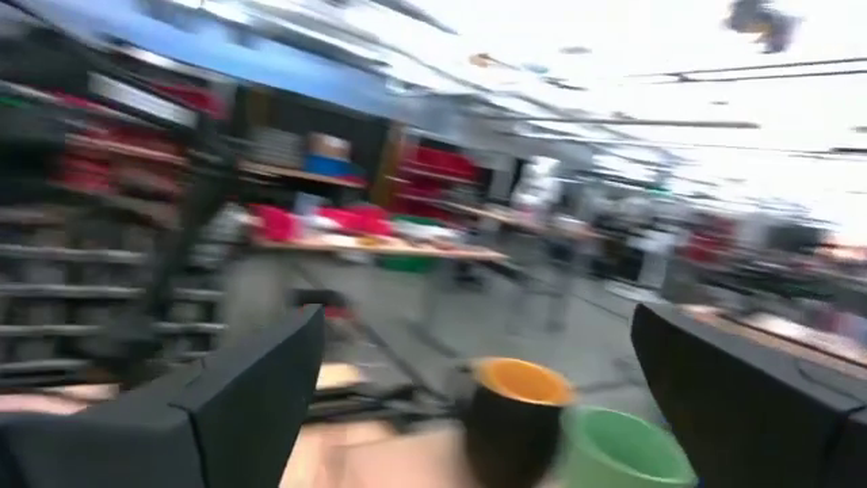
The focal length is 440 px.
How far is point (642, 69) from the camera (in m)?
4.408
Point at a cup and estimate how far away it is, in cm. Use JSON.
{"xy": [618, 445], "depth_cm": 34.2}
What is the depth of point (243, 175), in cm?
61.0
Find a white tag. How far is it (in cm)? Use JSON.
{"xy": [106, 87], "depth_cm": 44.1}
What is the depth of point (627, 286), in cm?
511.6
